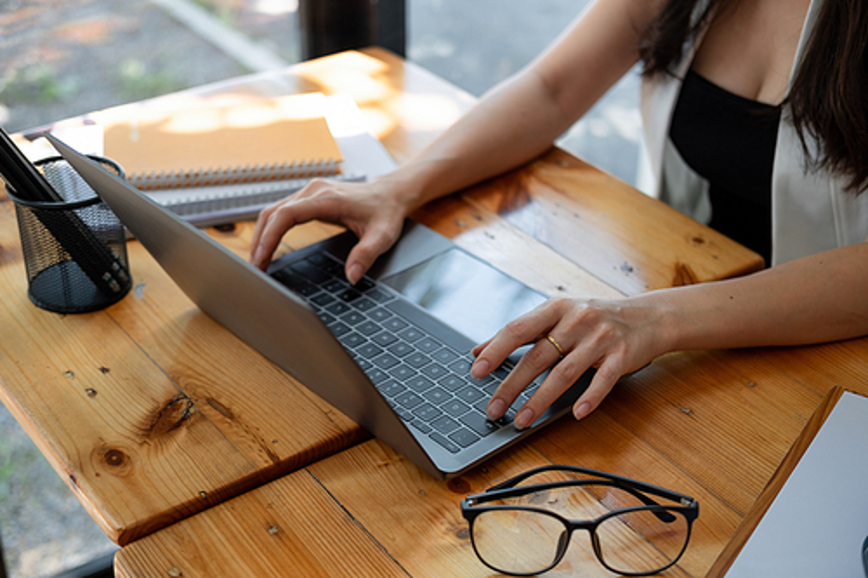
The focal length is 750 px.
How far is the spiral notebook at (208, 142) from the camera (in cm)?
104.3
